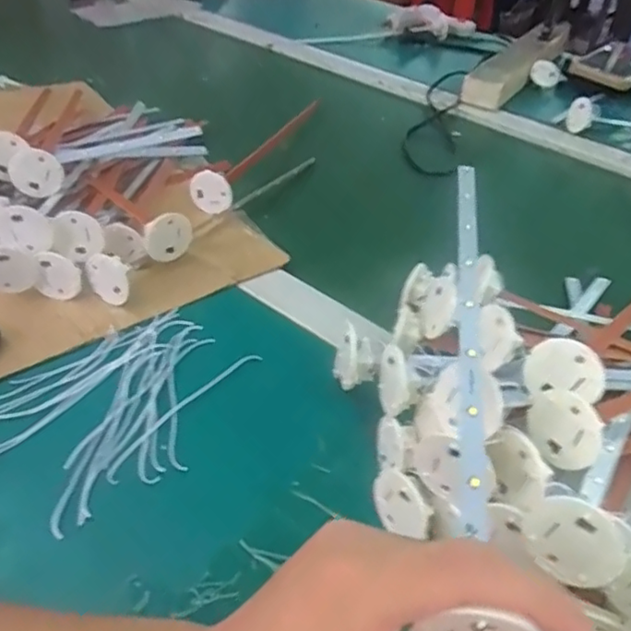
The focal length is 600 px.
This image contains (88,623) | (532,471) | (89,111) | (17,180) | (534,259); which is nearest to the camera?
(88,623)

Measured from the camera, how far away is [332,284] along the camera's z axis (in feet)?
1.854

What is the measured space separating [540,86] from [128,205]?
615 millimetres

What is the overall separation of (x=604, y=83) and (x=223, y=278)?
651mm

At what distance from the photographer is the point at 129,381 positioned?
0.390 m

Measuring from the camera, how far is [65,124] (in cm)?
61.8

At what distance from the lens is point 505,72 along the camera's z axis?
776mm

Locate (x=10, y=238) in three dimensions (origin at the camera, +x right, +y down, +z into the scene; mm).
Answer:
(-217, -55, 430)

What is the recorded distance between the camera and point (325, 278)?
563 mm

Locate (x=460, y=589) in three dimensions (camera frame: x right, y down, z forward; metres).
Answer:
(0.041, 0.077, 0.170)

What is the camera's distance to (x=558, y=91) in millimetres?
875

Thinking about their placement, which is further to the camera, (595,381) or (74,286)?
(74,286)

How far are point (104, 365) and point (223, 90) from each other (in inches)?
26.48

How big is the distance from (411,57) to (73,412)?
830mm

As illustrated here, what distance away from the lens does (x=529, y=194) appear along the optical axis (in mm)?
655

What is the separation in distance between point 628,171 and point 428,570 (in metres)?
0.649

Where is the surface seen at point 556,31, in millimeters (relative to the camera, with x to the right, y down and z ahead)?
(372, -438, 932)

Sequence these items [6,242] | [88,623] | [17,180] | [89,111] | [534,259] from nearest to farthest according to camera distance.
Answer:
[88,623] < [6,242] < [17,180] < [534,259] < [89,111]

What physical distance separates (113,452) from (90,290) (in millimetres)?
146

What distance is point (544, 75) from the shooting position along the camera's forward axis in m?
0.845

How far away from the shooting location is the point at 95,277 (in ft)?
1.425

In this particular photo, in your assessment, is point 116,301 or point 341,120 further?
point 341,120
